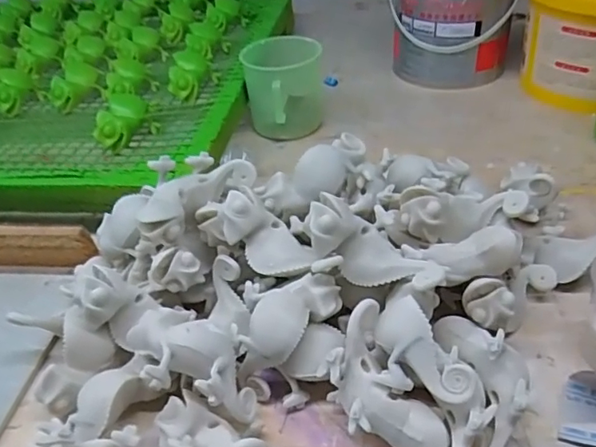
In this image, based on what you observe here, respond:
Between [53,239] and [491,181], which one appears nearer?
[53,239]

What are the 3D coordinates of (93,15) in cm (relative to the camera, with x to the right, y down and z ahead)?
(-33.6, -34.3, 89.3)

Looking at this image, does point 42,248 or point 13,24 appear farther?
point 13,24

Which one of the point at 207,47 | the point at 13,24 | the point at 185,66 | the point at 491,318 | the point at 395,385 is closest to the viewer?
the point at 395,385

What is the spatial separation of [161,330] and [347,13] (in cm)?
85.9

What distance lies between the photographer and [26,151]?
0.578 meters

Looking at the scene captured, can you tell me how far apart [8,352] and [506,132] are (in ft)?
1.873

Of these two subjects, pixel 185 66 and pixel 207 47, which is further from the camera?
pixel 207 47

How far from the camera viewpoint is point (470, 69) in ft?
2.433

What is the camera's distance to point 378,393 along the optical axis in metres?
0.337

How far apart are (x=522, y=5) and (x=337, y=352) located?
59.7 cm

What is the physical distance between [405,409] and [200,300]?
0.631 ft

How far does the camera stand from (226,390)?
34.3cm

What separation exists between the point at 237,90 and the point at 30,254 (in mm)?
294

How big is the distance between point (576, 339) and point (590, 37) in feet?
1.268

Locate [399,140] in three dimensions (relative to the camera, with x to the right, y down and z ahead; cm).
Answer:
(12.4, -10.3, 66.7)

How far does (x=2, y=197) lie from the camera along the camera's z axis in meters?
0.518

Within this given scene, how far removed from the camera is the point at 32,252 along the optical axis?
50.7cm

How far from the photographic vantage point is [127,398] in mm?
369

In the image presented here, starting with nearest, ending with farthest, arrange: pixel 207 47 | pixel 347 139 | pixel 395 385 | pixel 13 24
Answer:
pixel 395 385
pixel 347 139
pixel 207 47
pixel 13 24

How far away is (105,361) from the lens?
0.393 meters

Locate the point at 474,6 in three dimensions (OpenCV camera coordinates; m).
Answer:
(0.225, -0.276, 0.690)

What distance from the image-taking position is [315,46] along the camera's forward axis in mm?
655
